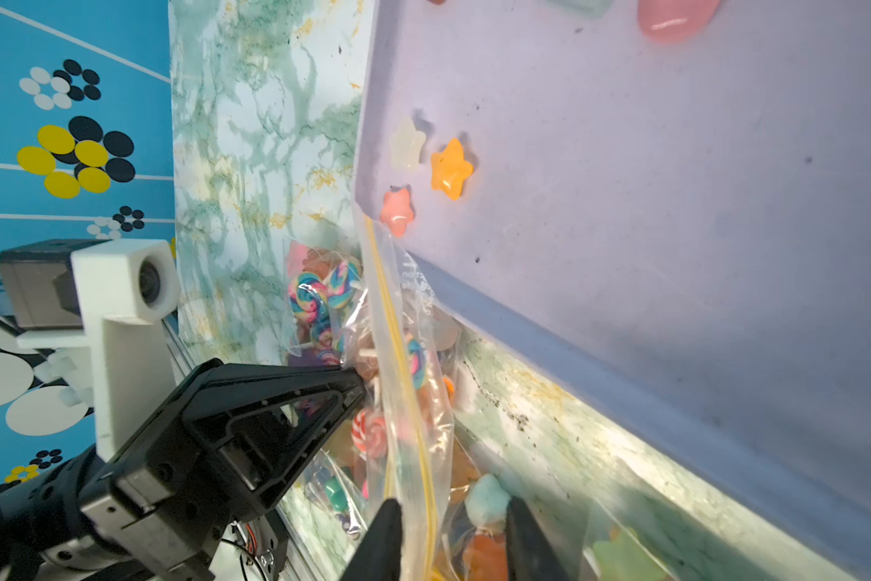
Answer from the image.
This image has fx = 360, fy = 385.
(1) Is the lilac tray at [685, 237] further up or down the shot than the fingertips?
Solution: up
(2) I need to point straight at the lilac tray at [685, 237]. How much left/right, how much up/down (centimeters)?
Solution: right by 7 cm; up by 6 cm
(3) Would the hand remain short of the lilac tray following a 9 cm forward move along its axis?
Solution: no
